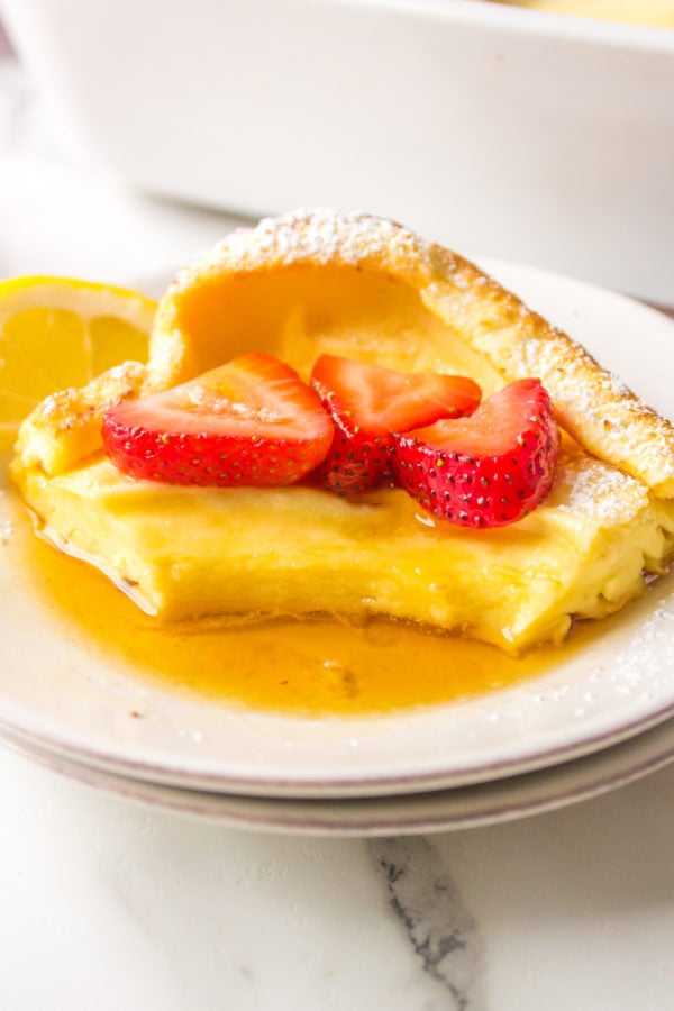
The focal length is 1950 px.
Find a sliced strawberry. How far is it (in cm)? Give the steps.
Location: (222, 428)
Opposite edges: (103, 442), (328, 417)
Size in the image = √((328 - 103)² + (442 - 417)²) = 226 px
Real size ≈ 3.8 cm
Distance from the camera = focal length × real size / size in the image = 1950 × 3.8 / 226 = 32.8 cm
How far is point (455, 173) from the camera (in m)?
0.442
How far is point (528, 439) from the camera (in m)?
0.317
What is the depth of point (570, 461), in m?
0.335
